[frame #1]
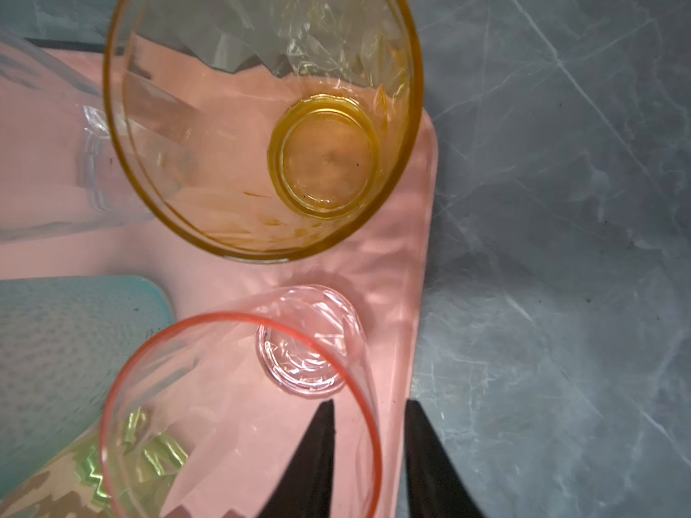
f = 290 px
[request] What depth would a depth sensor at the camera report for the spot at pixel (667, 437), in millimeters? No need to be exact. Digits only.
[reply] 159
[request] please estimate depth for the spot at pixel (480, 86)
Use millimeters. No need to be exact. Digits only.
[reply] 151
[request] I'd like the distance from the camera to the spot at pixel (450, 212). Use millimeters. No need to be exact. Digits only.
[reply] 161
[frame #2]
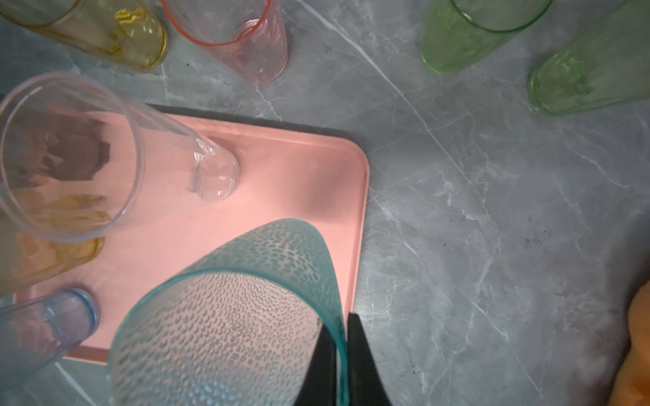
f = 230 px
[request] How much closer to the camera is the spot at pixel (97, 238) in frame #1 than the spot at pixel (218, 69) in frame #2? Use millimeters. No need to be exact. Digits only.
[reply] 68
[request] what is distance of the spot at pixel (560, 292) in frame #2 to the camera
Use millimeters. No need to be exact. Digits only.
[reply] 260
